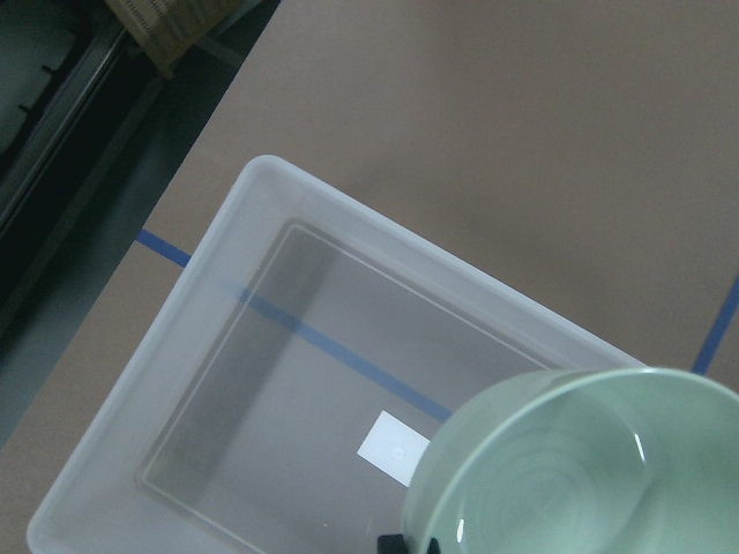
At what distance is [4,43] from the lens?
110.8cm

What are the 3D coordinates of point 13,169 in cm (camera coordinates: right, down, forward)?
(-72.4, -22.6, 108.6)

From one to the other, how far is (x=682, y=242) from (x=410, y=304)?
0.203 m

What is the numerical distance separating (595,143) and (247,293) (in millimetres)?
276

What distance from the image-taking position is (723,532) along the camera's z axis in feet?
0.617

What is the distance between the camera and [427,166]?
0.392 meters

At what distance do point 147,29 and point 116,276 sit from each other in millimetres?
905

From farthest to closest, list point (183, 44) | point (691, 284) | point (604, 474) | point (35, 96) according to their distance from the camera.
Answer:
point (183, 44) → point (35, 96) → point (691, 284) → point (604, 474)

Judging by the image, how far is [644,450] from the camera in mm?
203

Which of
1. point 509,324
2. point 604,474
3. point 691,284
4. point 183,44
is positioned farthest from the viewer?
point 183,44

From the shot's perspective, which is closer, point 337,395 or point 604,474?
point 604,474

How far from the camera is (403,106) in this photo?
0.397 metres

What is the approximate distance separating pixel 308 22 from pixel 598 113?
0.226m

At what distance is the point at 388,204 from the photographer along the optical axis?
38.9 centimetres

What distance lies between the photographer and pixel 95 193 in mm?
1230

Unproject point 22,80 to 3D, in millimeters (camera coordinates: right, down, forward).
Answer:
(-718, -413, 1102)

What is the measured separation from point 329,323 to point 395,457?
0.339 feet

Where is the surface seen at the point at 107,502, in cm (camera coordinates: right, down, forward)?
(-16.7, 14.2, 34.1)

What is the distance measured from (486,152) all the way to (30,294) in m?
1.183

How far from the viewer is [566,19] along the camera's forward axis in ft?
1.331

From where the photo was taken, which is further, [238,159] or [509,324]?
[238,159]

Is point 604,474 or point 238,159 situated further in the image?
point 238,159

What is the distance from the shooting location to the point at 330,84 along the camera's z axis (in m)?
0.398
